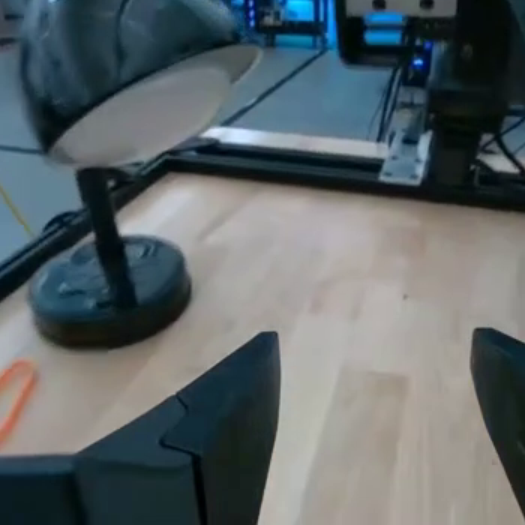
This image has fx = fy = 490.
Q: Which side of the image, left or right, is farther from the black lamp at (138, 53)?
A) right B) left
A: A) right
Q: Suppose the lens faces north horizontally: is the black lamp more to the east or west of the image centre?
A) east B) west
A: B) west
